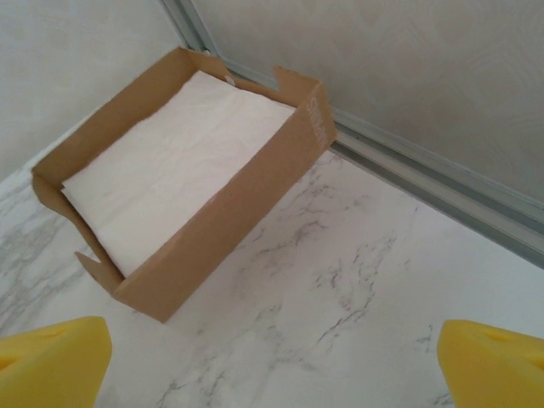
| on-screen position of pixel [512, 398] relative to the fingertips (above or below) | below |
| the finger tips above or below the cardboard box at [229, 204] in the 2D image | below |
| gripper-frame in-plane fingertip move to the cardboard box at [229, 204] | 0.031 meters to the left, 0.022 meters down |
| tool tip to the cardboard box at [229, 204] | 0.143 meters |
